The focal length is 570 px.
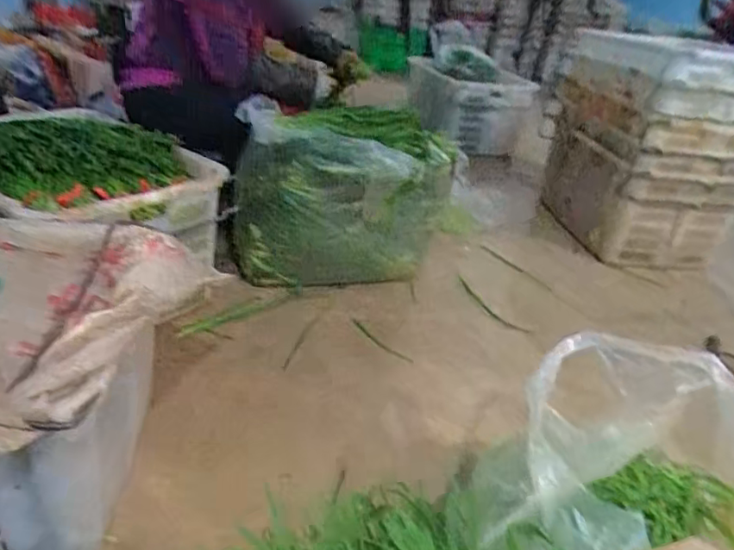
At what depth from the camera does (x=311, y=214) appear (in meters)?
1.45

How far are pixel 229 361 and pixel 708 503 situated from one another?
909mm

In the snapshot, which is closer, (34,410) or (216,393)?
(34,410)

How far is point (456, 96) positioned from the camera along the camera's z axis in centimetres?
260.9

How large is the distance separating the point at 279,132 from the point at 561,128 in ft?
4.66

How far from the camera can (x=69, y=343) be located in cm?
67.0

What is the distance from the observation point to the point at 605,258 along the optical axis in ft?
6.67

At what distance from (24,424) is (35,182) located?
61.8 centimetres

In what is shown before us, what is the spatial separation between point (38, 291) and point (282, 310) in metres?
0.68

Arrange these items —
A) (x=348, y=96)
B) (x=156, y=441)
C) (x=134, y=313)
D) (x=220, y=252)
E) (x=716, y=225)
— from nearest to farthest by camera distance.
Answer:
(x=134, y=313) < (x=156, y=441) < (x=220, y=252) < (x=716, y=225) < (x=348, y=96)

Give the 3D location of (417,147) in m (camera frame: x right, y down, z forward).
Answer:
(0.145, -0.369, 1.663)

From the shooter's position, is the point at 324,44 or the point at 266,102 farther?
the point at 324,44

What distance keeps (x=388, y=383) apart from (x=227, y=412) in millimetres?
357

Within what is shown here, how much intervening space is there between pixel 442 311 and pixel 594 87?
1078mm

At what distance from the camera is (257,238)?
56.76 inches

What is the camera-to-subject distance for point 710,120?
1780 millimetres

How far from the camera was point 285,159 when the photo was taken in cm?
140.3

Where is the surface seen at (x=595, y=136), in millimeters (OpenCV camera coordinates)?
(789, -480, 2026)

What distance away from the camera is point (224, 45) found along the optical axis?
1455mm

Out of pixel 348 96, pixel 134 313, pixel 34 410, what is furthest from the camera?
pixel 348 96

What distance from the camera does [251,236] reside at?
1.42 metres

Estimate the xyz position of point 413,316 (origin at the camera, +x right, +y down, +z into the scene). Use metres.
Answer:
(0.125, 0.114, 1.566)

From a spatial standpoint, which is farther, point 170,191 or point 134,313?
point 170,191
